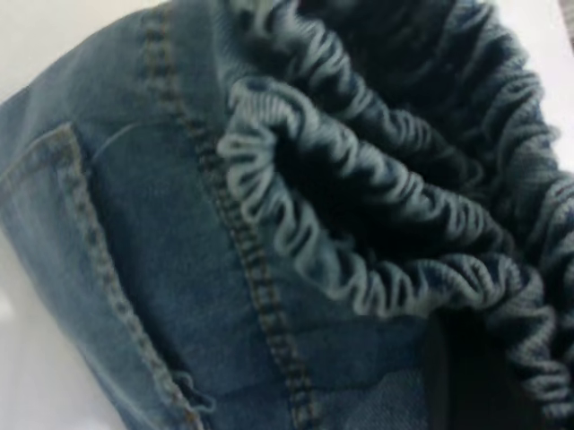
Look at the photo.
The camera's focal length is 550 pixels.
depth of pixel (x=31, y=306) - 311 mm.
depth of pixel (x=6, y=331) - 302 mm.
depth of pixel (x=5, y=398) - 297 mm.
depth of pixel (x=100, y=401) - 325 mm.
depth of pixel (x=10, y=40) - 327 mm.
